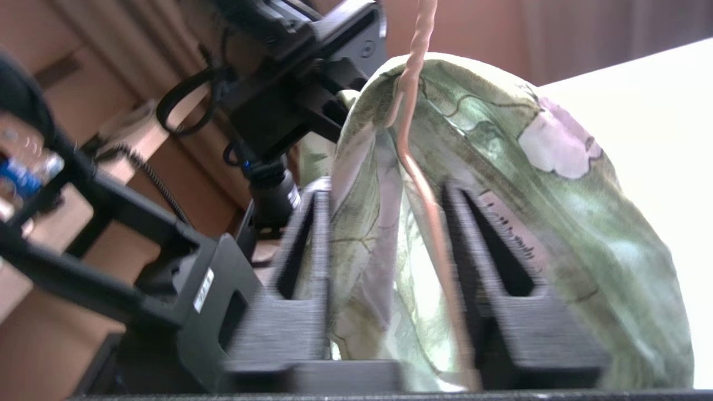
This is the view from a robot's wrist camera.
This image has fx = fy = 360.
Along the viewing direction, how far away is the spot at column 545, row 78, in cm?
Roughly 141.3 cm.
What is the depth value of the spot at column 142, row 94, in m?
Roughly 1.604 m.
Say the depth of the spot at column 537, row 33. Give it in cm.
Roughly 133.1 cm.
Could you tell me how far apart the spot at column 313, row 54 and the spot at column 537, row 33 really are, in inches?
Roughly 56.2 in.
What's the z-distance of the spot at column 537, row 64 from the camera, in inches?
Roughly 55.1 in.
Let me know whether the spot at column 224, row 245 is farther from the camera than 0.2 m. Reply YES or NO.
YES.
